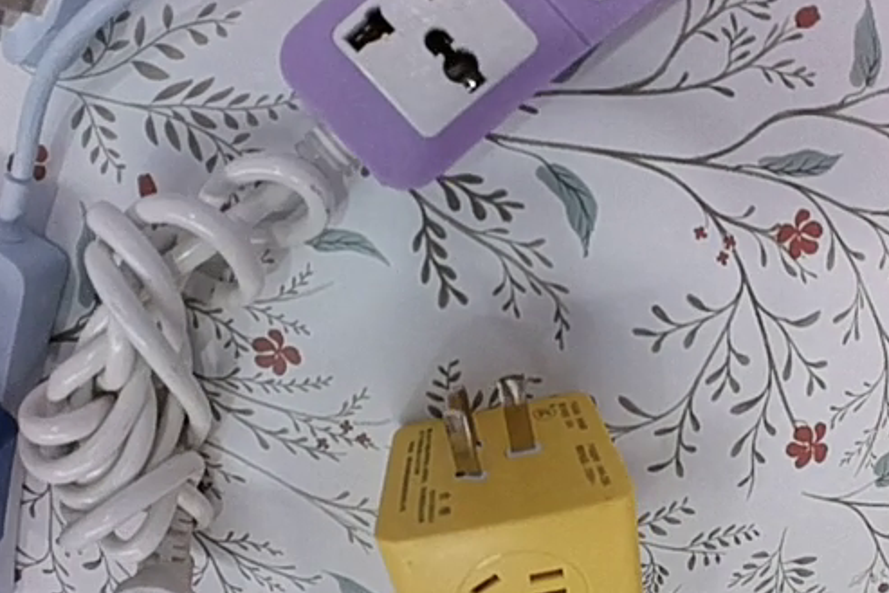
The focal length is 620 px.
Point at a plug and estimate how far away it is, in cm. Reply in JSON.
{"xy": [505, 527], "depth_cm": 12.8}
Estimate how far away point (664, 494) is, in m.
0.200
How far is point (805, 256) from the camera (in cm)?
17.8
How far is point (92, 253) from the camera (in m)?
0.123
